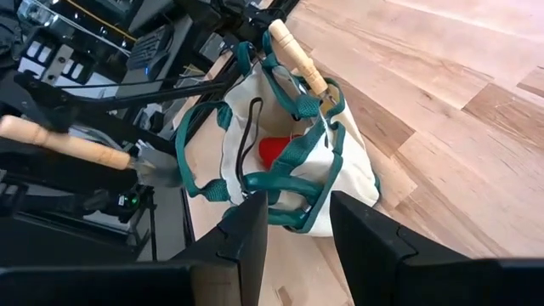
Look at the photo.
how far apart the spot at (x=363, y=273) and the spot at (x=414, y=235)
Measure in centimeters. No need to be exact. Don't use digits.
Two centimetres
how far apart the spot at (x=11, y=132) and the spot at (x=342, y=290)
Measure in centimeters. No need to be exact. Don't use digits.
Thirty-four centimetres
how far apart the spot at (x=471, y=114) and the spot at (x=101, y=258)
Measure in centimeters. No need to be exact. Don't use digits.
Three hundred twenty-five centimetres
Work out whether the spot at (x=363, y=273) or the spot at (x=342, y=290) is the more distant one.
The spot at (x=342, y=290)
